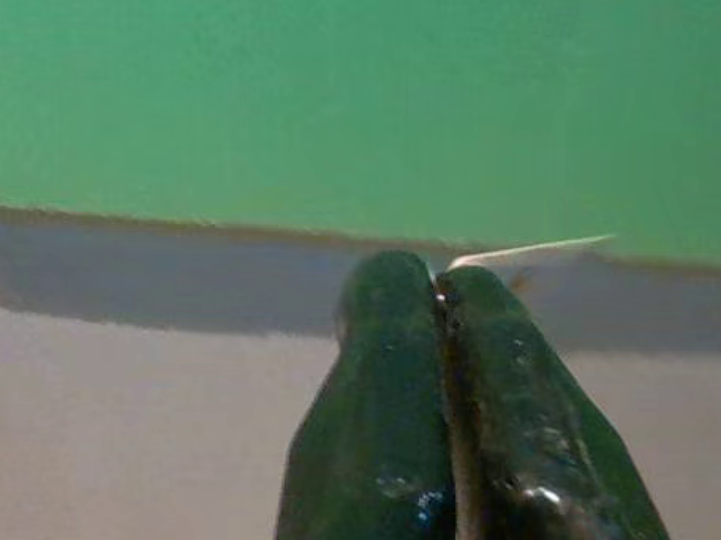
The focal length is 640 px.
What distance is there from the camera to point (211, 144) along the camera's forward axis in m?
0.261

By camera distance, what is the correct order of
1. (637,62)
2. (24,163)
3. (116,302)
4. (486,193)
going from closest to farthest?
(637,62) < (486,193) < (24,163) < (116,302)

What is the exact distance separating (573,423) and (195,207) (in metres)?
0.239

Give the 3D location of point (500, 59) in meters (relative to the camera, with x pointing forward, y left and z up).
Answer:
(0.219, -0.049, 0.073)

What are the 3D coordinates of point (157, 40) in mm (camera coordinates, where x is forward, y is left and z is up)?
(241, 76, 87)

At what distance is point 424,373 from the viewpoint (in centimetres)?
6.6

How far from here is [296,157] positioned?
0.839 ft

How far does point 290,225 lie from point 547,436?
222 mm

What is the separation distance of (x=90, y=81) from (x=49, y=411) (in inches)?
9.33

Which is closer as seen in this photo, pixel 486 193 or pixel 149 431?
pixel 486 193

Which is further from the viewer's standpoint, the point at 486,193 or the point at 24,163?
the point at 24,163

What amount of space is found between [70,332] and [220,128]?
0.570 ft

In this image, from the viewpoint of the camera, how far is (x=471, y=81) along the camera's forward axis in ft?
0.736

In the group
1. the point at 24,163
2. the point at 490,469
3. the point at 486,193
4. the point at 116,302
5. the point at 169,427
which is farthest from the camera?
the point at 169,427

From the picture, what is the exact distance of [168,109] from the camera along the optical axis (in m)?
0.256

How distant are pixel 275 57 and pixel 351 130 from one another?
0.038 meters

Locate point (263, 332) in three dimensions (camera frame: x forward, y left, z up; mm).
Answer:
(329, 49, -32)

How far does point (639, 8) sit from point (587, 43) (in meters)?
0.019

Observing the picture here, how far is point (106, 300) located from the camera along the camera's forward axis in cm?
33.9

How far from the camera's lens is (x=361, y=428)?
0.061 metres

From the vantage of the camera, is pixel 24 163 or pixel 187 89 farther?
pixel 24 163

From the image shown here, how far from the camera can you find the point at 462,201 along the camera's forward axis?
25.0 cm

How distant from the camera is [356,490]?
5.7cm
